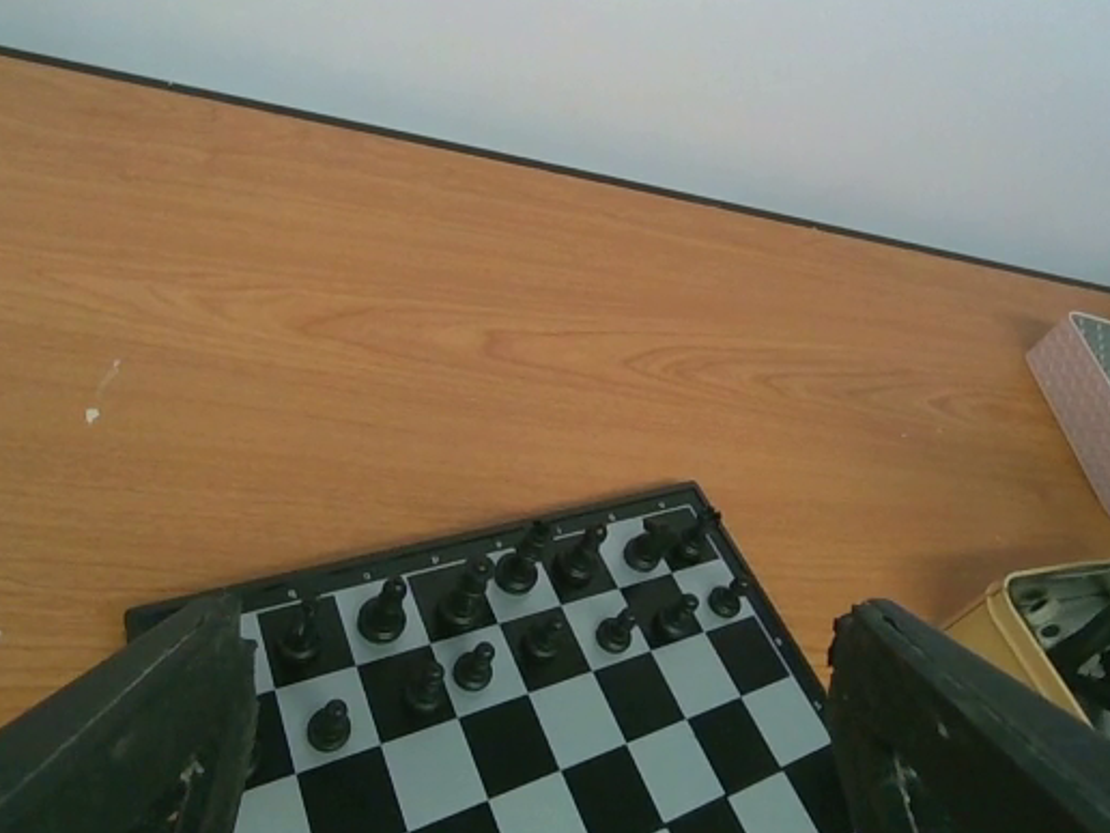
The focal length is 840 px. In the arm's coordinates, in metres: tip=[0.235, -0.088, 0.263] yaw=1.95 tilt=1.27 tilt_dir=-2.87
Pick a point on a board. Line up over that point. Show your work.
Board: pixel (562, 756)
Going straight down, the gripper lands: below the picture
Gap right in the picture ≈ 0.084 m
Gap up in the picture ≈ 0.084 m
Picture right, in the arm's axes = (cos(yaw), sin(yaw)) = (cos(1.95), sin(1.95)) = (-0.370, 0.929)
Picture up, in the arm's axes = (-sin(yaw), cos(yaw)) = (-0.929, -0.370)
Move = gap right × picture right + gap up × picture up = 0.084 × (-0.370, 0.929) + 0.084 × (-0.929, -0.370) = (-0.109, 0.047) m
New position = tip + move = (0.235, -0.088) + (-0.109, 0.047) = (0.126, -0.041) m
Length of the move = √((-0.109)² + 0.047²) = 0.119 m
Lined up before moving (within 0.02 m)? 0.119 ≥ 0.02, so no
